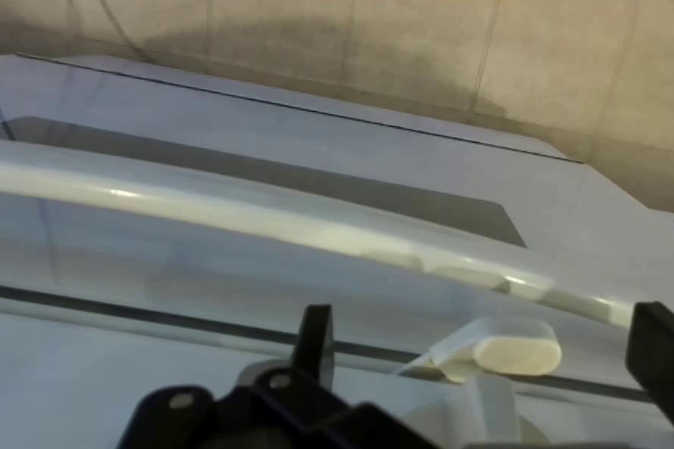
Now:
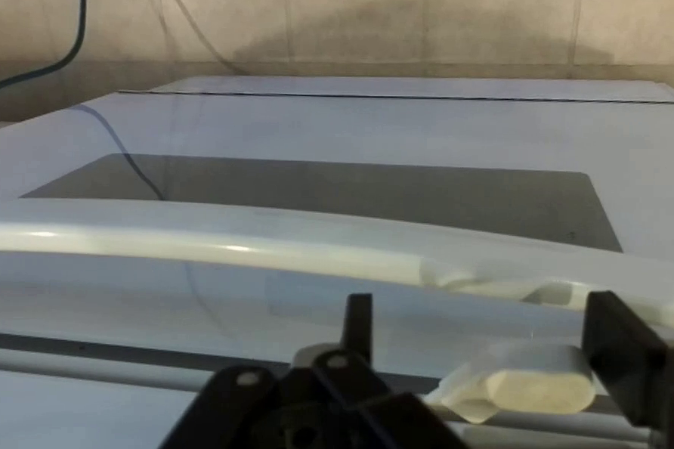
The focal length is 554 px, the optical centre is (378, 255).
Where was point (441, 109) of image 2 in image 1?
[364, 130]
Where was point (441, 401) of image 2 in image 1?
[433, 362]
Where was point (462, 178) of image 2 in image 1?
[395, 192]
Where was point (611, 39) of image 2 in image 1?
[507, 96]
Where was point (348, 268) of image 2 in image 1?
[337, 243]
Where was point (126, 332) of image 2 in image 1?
[92, 288]
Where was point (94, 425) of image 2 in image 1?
[89, 366]
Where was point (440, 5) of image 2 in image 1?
[361, 36]
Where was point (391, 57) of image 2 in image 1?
[309, 75]
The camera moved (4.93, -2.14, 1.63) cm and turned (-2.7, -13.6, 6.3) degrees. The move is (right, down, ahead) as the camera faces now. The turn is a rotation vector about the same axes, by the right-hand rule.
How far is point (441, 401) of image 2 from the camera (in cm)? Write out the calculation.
Match in image 1: (433, 362)
Lens distortion: small
With the camera's turn undone = (433, 362) rotated by (2.7, 13.6, -6.3) degrees = (581, 326)
Disparity in x = 581 − 441 = 140 px
Pixels from centre = 581 − 378 = 203 px
Depth = (focal length × move right − pixels from centre × move ahead) / disparity = (554 × 4.93 − 203 × 1.63) / 140 = (2731.22 − 330.89) / 140 = 2400.33 / 140 = 17.1 cm
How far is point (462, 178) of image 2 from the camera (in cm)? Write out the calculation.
Match in image 1: (395, 192)
Lens distortion: small
With the camera's turn undone = (395, 192) rotated by (2.7, 13.6, -6.3) degrees = (522, 154)
Disparity in x = 522 − 462 = 60 px
Pixels from centre = 522 − 378 = 144 px
Depth = (focal length × move right − pixels from centre × move ahead) / disparity = (554 × 4.93 − 144 × 1.63) / 60 = (2731.22 − 234.72) / 60 = 2496.5 / 60 = 41.6 cm
